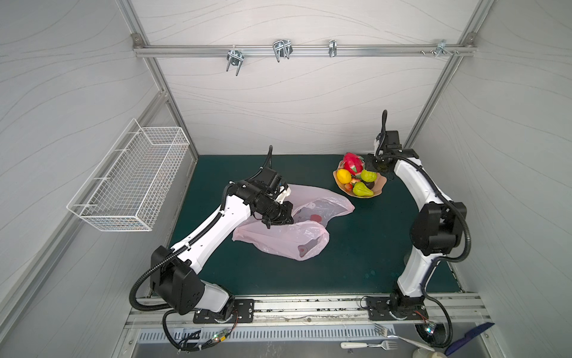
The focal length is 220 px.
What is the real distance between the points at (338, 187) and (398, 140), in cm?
37.2
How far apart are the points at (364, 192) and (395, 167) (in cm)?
35.6
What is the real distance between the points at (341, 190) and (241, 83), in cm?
65.8
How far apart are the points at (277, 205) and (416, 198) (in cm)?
38.9
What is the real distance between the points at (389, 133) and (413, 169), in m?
0.171
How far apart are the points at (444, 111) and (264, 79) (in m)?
0.799
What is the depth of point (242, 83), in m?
0.947
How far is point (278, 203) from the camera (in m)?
0.685
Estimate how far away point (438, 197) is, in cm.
53.1
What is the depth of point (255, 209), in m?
0.559
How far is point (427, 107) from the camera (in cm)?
103.0
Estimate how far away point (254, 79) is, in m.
0.942
